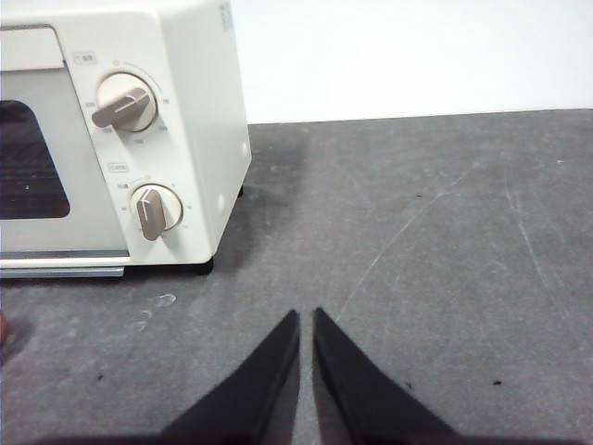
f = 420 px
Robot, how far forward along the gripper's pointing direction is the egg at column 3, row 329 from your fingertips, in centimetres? 13.9
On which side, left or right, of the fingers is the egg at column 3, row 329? left
